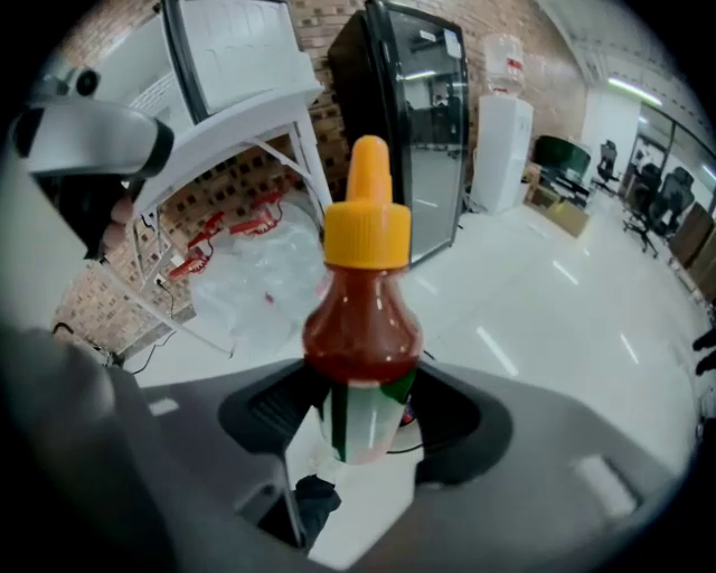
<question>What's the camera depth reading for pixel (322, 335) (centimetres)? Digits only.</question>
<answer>7.9</answer>
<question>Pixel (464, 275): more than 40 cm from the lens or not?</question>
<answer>Yes.</answer>
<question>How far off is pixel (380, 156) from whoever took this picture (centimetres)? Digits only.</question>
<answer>6.7</answer>
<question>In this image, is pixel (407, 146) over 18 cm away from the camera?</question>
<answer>Yes.</answer>
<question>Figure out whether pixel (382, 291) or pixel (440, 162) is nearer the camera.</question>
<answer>pixel (382, 291)</answer>
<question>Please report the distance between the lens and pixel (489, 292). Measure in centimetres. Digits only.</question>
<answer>67.4</answer>
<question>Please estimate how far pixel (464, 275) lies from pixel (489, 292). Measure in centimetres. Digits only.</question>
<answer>14.4</answer>
